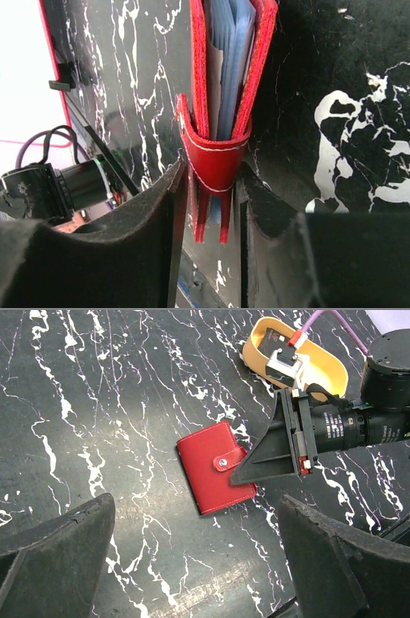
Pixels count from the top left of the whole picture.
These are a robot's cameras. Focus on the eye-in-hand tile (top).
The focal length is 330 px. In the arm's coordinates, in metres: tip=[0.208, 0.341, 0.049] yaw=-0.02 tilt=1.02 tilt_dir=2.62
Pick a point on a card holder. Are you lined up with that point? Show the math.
Card holder: at (226, 59)
Spot straight below the gripper: (265, 147)
Offset right in the picture ≈ 0.014 m, ignoring height (the point only appears left of the landing spot because of the viewpoint)
Offset up in the picture ≈ 0.053 m
Picture right, in the arm's axes = (cos(yaw), sin(yaw)) = (cos(-0.02), sin(-0.02)) = (1.000, -0.020)
Picture up, in the arm's axes = (-sin(yaw), cos(yaw)) = (0.020, 1.000)
Move = offset right × picture right + offset up × picture up = 0.014 × (1.000, -0.020) + 0.053 × (0.020, 1.000) = (0.015, 0.053) m
New position = tip + move = (0.208, 0.341) + (0.015, 0.053) = (0.223, 0.394) m
Length of the move = √(0.015² + 0.053²) = 0.055 m
Lined up (within 0.02 m)? 0.055 ≥ 0.02, so no
